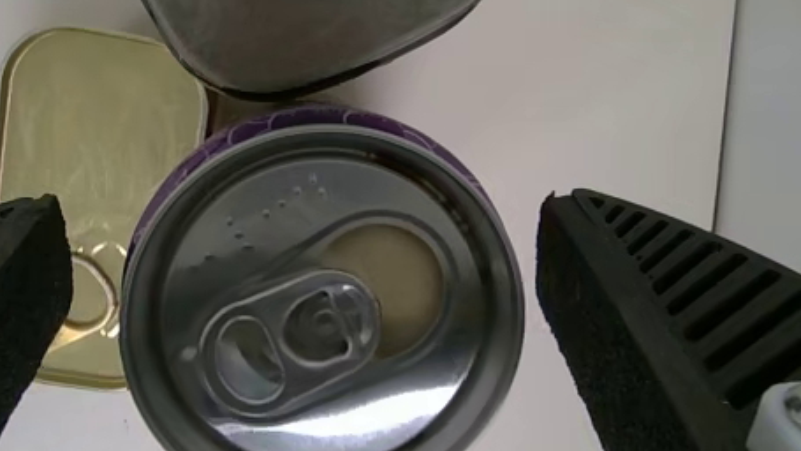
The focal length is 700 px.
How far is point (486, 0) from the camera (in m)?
0.242
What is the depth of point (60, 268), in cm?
11.2
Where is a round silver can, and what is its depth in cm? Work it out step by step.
Position in the image: (323, 309)
Edge pixels: (122, 308), (523, 308)
Apparent size = 523 - 122 = 401 px
True size ≈ 5.5 cm
Depth = focal length · true size / apparent size = 700 · 5.5 / 401 = 9.6 cm
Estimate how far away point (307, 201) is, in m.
0.092
